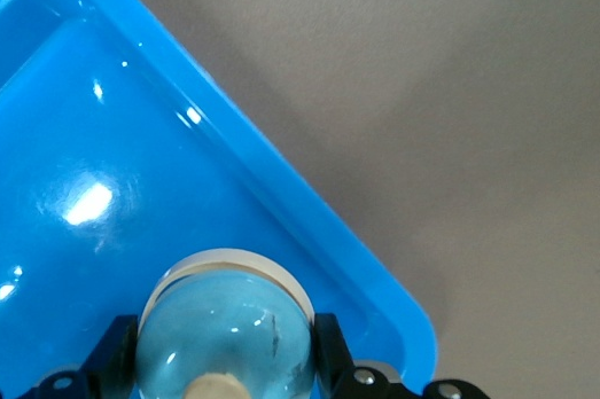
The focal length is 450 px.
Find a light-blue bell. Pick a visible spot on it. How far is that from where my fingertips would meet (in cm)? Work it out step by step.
Where the fingertips would meet: at (224, 333), depth: about 16.4 cm
Light-blue bell: at (224, 354), depth: about 12.5 cm
Forward = object depth - fingertip depth = 12.5 - 16.4 = -3.9 cm
Right of the fingertips: about 0.2 cm
Down from the fingertips: about -0.8 cm
Total distance = sqrt(forward^2 + right^2 + down^2) = sqrt((-3.9)^2 + 0.2^2 + (-0.8)^2) = 4.0 cm
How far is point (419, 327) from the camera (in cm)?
19.7
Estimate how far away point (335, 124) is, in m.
0.215
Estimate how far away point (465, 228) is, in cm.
22.2
